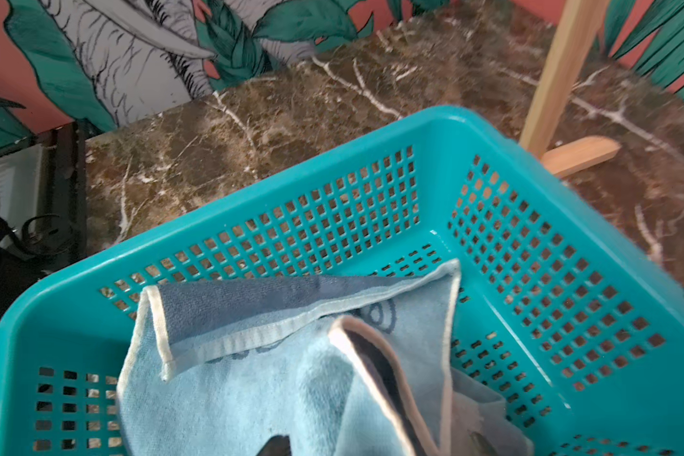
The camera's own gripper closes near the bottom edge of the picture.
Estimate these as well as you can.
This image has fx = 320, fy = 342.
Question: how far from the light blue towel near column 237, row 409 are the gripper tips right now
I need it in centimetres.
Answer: 17.2

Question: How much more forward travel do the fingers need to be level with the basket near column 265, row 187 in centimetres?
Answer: 16.9

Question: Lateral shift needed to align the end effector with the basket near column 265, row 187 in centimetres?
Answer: left: 7.8

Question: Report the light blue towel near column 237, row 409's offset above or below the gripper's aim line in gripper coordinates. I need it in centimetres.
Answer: down: 10.1

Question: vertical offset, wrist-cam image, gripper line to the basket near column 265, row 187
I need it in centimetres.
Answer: up: 3.1

